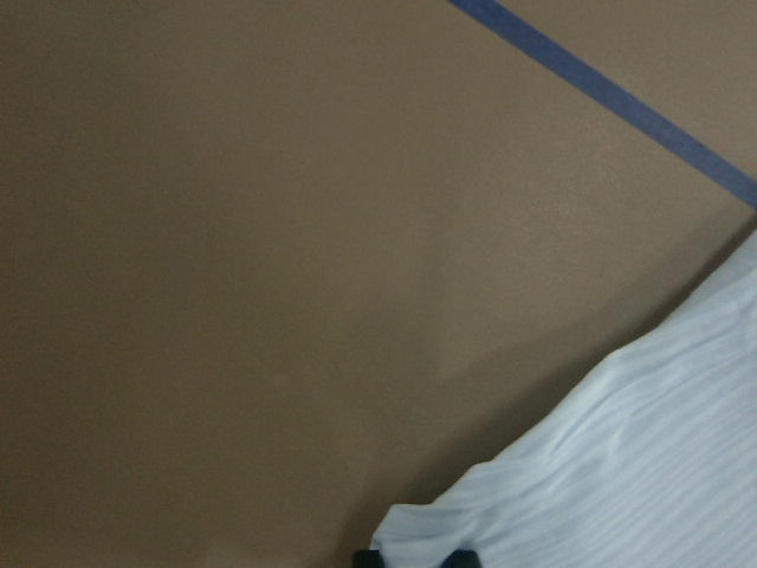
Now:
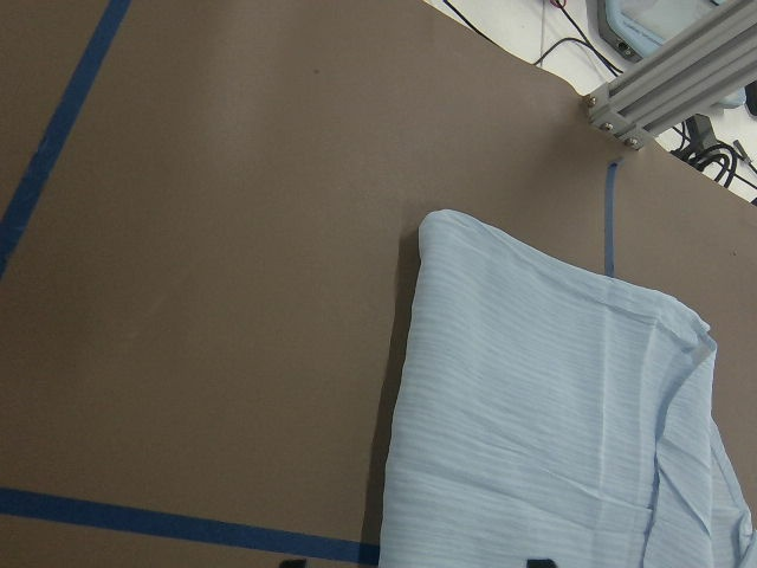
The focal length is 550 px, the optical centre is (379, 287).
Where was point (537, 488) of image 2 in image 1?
out of view
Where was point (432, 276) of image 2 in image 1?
out of view
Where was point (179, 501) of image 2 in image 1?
out of view
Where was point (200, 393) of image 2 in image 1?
out of view
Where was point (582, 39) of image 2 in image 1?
out of view
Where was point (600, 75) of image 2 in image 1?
out of view
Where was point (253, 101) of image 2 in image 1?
out of view
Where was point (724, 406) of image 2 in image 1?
out of view
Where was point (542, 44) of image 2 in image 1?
out of view
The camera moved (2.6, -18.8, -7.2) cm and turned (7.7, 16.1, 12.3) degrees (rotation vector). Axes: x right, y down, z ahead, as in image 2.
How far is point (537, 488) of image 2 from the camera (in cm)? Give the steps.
Same point in image 1: out of view, so can't triangulate
Depth by eye: about 34.9 cm
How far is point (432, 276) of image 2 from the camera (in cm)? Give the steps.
Same point in image 1: out of view, so can't triangulate
Depth by eye: about 36.2 cm
